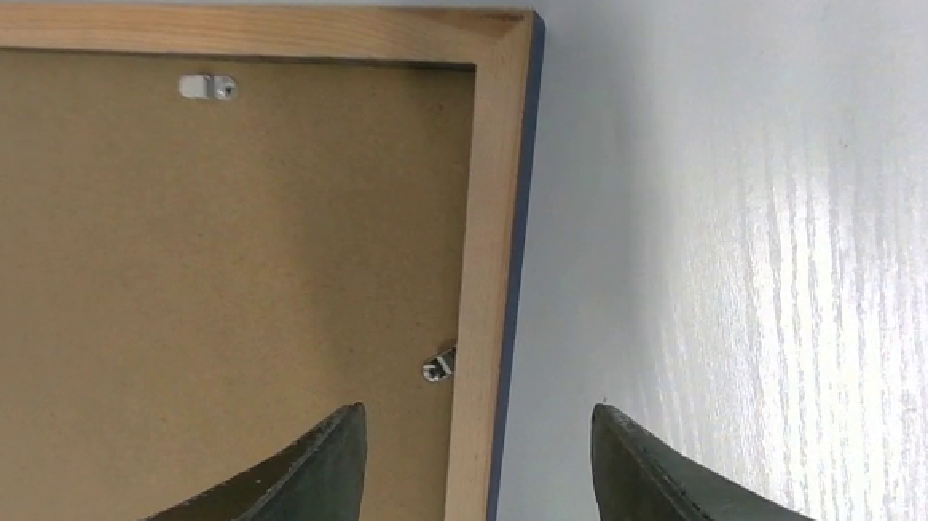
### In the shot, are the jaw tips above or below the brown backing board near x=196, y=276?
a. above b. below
b

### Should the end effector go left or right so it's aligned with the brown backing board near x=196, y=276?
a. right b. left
b

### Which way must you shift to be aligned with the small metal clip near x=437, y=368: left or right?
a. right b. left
b

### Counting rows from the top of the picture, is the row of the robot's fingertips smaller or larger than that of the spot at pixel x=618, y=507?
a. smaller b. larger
a

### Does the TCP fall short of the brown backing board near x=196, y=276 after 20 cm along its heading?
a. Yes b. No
b

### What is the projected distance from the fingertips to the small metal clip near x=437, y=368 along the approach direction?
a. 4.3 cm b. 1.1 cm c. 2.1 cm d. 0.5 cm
a

